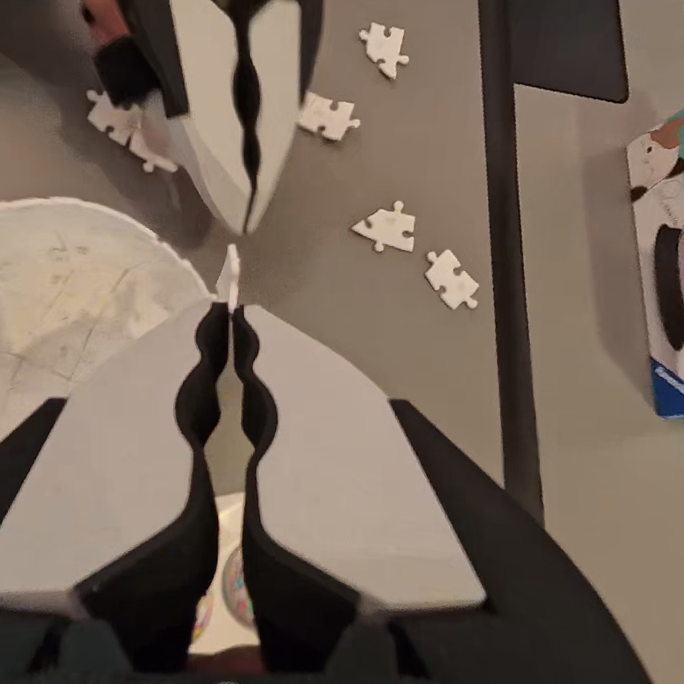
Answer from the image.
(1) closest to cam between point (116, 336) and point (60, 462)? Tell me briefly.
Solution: Should be point (60, 462).
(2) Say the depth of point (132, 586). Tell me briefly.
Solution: Maybe 6.0 cm.
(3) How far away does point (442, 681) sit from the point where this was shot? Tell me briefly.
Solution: Close to 5.8 cm.
